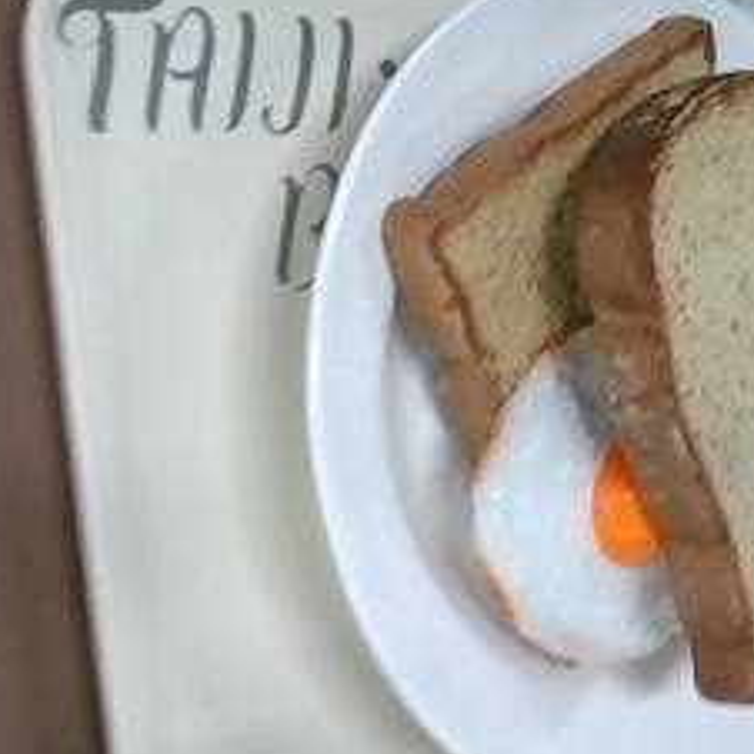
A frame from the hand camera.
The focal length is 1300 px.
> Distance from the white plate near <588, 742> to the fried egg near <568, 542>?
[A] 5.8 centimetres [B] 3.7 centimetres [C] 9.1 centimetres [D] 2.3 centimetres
A
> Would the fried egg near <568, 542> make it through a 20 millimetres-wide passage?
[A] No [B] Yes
A
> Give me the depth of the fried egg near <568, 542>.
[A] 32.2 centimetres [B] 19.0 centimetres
A
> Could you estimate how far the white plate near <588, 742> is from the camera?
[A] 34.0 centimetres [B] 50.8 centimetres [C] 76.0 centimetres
A
